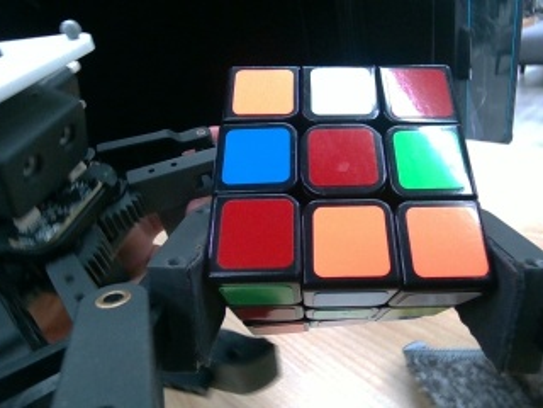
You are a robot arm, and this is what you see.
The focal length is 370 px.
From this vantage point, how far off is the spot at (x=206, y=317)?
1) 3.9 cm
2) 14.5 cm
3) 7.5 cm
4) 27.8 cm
3)
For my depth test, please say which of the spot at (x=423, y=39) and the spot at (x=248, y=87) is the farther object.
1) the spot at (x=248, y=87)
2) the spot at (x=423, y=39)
2)
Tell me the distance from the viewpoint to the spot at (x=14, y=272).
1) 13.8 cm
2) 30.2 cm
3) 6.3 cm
1)
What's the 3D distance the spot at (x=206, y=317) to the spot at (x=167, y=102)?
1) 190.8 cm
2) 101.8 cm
2)
